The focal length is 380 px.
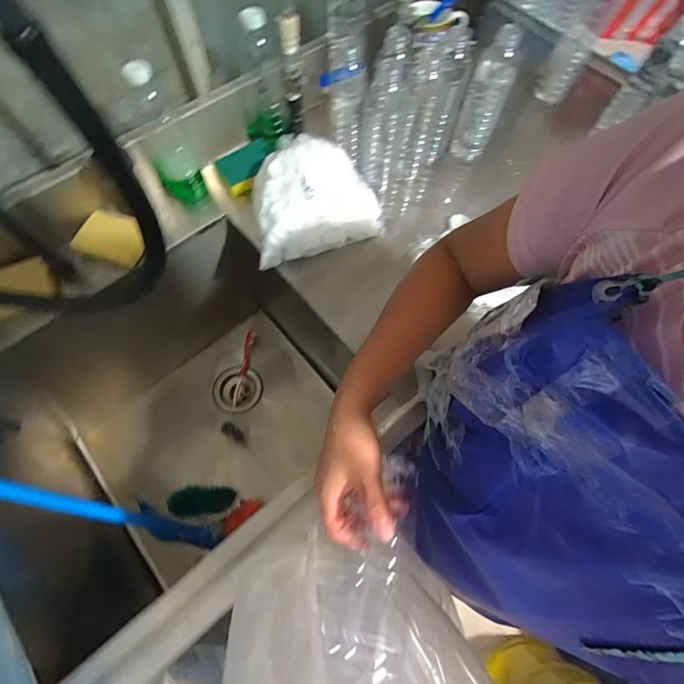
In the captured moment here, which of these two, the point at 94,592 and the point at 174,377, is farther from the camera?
the point at 174,377

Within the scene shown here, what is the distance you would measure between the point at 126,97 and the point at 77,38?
9.0 cm

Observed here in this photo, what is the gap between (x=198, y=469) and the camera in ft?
3.21

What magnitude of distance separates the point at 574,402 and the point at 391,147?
0.58 metres

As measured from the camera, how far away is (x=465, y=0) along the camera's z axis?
0.74 meters

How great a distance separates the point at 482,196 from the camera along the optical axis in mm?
685

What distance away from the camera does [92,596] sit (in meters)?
0.67

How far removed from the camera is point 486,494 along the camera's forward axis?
0.30 metres

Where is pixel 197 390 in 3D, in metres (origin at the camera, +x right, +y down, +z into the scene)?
(-0.362, 0.121, 0.941)

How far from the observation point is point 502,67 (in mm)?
587

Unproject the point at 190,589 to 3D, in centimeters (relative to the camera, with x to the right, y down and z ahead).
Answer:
(-17.9, 29.1, 44.2)

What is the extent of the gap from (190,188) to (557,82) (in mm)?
734

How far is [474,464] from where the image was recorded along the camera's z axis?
0.33 metres

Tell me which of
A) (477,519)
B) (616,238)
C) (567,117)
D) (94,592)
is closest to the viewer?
(616,238)

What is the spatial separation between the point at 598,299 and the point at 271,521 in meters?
0.43

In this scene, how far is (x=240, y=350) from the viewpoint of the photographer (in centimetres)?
95.4

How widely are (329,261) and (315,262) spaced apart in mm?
23

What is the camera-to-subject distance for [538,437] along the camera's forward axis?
24.0 cm

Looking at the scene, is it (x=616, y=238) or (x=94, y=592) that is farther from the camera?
(x=94, y=592)

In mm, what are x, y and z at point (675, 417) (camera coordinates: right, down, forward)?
(160, 36, 180)

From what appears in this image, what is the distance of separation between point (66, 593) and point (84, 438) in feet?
1.04

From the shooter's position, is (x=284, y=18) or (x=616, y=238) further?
(x=284, y=18)

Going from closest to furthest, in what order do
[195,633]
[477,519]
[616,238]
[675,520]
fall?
[675,520] → [616,238] → [477,519] → [195,633]
